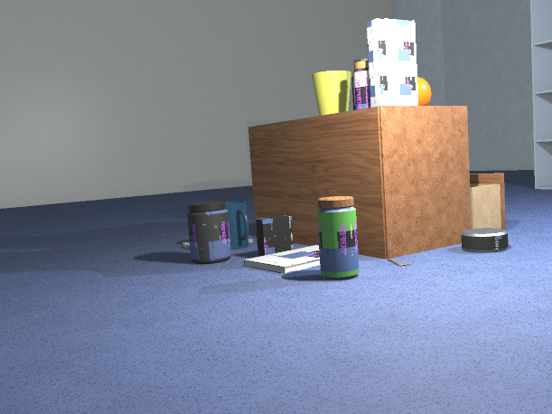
- distance from camera to the cup @ (332, 91) (centimeters): 123.3
- Euclidean distance the spot at pixel (285, 174) to the jar @ (338, 238) (centimeters): 44.1
- estimated depth of the box @ (274, 235) (centimeters): 110.6
- farther item, the jar @ (338, 238) vs the book @ (286, 260): book
- farther one between the spot at pixel (243, 210) and the spot at pixel (326, 220): spot at pixel (243, 210)
- d_depth(the spot at pixel (285, 174), the spot at pixel (460, 197)) (centimeters): 17.1
